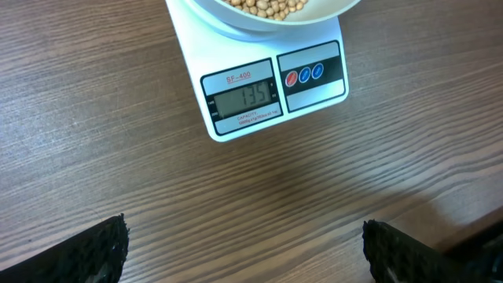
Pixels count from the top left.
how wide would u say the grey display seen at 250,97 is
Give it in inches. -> About 0.8 in, judging by the image.
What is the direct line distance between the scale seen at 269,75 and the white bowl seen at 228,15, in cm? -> About 8.8 cm apart.
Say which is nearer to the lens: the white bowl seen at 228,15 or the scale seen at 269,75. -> That would be the white bowl.
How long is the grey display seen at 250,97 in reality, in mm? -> It comes to about 51 mm.
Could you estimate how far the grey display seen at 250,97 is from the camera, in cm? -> The depth is 23.4 cm.
